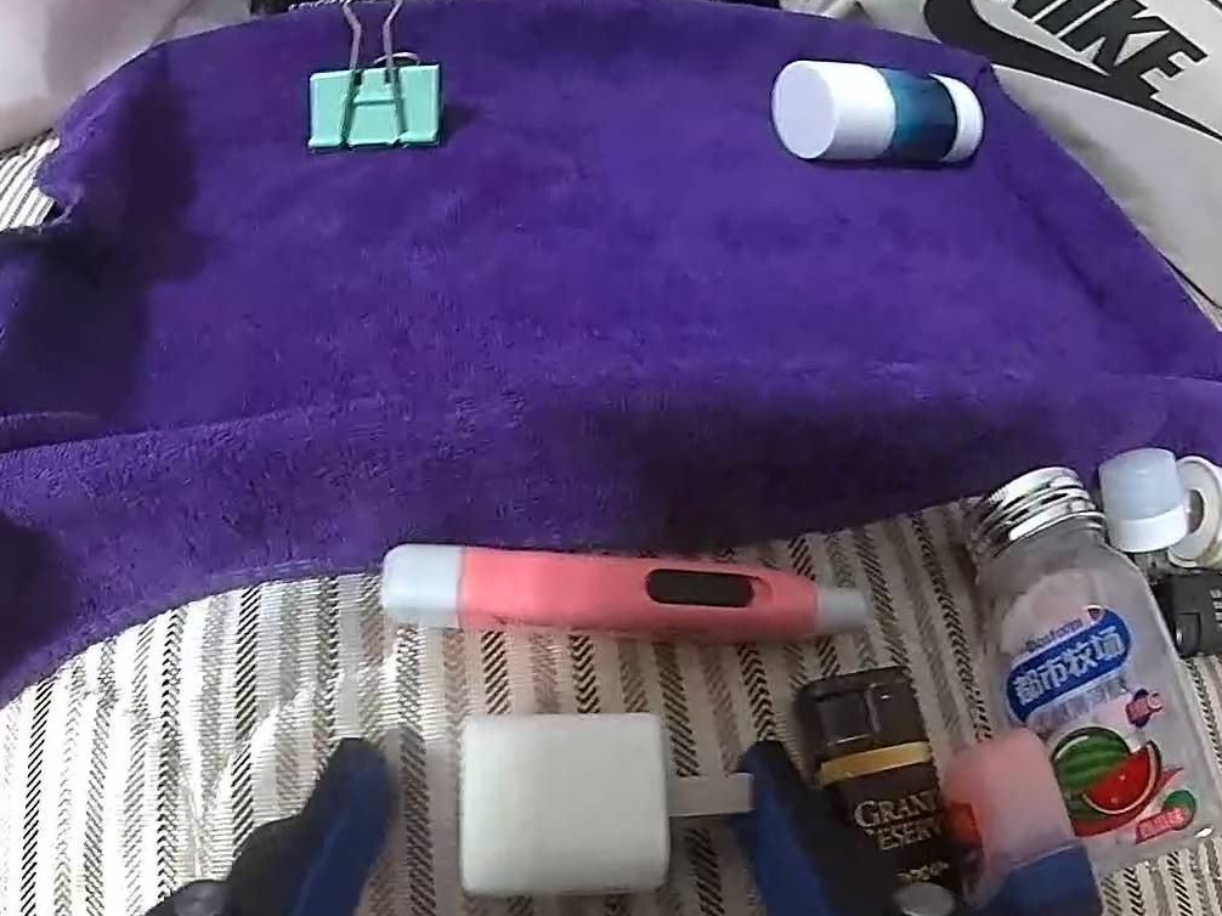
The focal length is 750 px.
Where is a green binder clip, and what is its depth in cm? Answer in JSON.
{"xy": [379, 107], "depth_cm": 19.9}
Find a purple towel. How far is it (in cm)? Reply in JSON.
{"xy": [595, 321], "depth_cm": 17.3}
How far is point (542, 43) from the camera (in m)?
0.23
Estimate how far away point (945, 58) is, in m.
0.23
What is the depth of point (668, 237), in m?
0.19
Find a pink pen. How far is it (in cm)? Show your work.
Location: (434, 583)
Edges: (623, 634), (627, 557)
Apparent span = √((627 - 623)² + (634 - 557)²) = 77 px
Actual span ≈ 1.3 cm
Depth = focal length × actual span / apparent span = 750 × 1.3 / 77 = 12.7 cm
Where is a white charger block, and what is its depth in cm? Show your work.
Location: (561, 797)
Edges: (459, 806), (667, 802)
Apparent span = √((667 - 459)² + (806 - 802)²) = 208 px
Actual span ≈ 2.9 cm
Depth = focal length × actual span / apparent span = 750 × 2.9 / 208 = 10.5 cm
